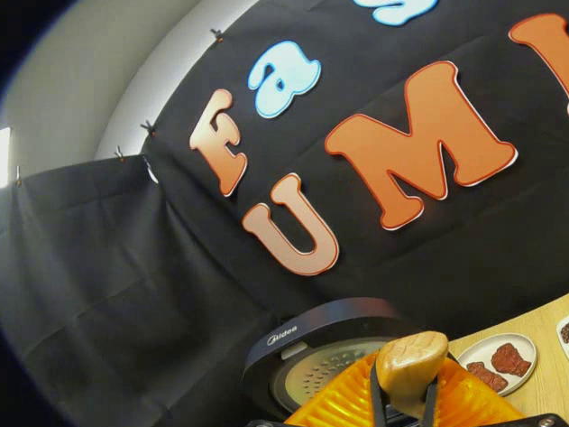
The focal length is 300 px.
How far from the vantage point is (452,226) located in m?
0.58

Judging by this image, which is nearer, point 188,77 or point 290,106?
point 290,106

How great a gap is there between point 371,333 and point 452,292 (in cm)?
56.4

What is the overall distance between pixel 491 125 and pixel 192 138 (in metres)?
1.00

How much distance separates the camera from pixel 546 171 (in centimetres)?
41.3

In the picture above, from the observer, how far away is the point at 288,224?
0.91m

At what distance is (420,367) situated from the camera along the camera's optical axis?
90 mm

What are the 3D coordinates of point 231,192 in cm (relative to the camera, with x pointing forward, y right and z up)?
(101.3, -19.3, 8.1)

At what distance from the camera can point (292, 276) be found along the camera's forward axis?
3.294ft

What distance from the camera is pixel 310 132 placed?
744 mm

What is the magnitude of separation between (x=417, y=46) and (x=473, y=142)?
0.976 ft

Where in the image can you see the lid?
(325, 348)

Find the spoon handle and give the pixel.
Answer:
(409, 366)

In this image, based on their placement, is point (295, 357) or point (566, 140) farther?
point (566, 140)

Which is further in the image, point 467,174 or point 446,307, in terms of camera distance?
point 446,307

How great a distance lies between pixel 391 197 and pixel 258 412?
0.87 meters

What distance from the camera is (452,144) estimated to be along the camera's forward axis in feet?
1.75

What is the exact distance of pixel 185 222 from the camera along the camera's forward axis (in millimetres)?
1182

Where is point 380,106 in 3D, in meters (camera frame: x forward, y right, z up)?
(0.609, 0.207, 0.288)
